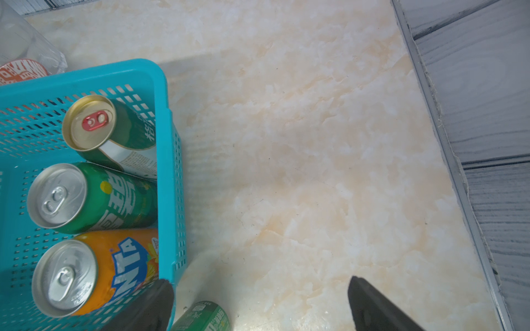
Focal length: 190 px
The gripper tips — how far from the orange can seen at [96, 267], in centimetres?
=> ~14.6 centimetres.
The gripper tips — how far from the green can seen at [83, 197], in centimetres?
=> ~17.1 centimetres.
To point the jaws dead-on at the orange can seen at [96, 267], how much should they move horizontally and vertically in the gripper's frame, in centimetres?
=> 13.4 centimetres to the left, 4.1 centimetres down.
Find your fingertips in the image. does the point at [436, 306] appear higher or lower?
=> Lower.
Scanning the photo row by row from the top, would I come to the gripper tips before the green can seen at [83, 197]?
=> No.
